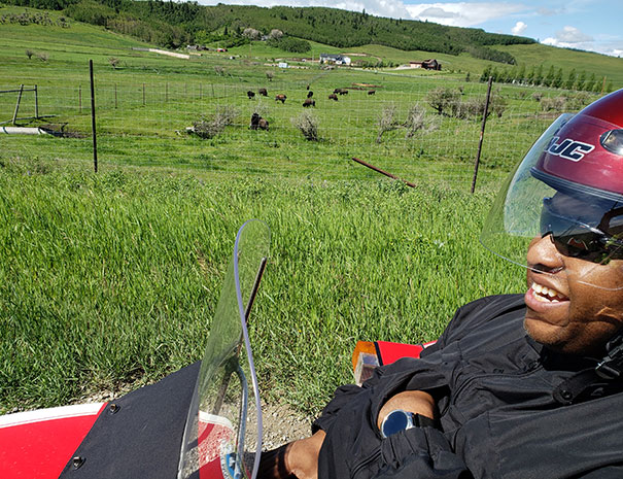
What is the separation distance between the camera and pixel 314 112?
62.2 feet

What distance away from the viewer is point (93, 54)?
63500 mm

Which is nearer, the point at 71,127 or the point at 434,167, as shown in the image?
the point at 434,167

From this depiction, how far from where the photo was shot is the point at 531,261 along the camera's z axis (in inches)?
55.9

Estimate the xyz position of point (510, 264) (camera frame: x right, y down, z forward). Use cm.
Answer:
(165, 20, 416)

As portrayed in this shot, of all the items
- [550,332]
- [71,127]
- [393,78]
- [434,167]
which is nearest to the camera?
[550,332]

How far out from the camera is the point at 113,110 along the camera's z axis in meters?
22.5

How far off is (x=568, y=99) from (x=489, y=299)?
19.9m

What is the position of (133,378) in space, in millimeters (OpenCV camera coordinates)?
(-1004, 783, 2830)

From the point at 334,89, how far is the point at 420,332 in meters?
31.1

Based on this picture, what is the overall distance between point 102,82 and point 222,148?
25.6 m

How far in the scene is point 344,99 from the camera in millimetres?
27922

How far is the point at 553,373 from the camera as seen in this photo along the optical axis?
4.69 feet

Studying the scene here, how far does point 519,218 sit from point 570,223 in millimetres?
269

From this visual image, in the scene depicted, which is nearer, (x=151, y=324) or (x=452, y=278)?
(x=151, y=324)

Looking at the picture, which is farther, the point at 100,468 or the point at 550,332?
the point at 550,332

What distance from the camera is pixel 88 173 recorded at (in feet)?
24.9

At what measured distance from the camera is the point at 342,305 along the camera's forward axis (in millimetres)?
3342

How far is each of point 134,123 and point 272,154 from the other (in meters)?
9.08

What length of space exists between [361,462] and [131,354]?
1.82 m

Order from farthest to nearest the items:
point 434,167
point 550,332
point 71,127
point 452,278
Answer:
point 71,127, point 434,167, point 452,278, point 550,332

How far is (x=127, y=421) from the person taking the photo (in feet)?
4.24

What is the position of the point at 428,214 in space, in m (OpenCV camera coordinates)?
(1.30, -0.27, 5.58)
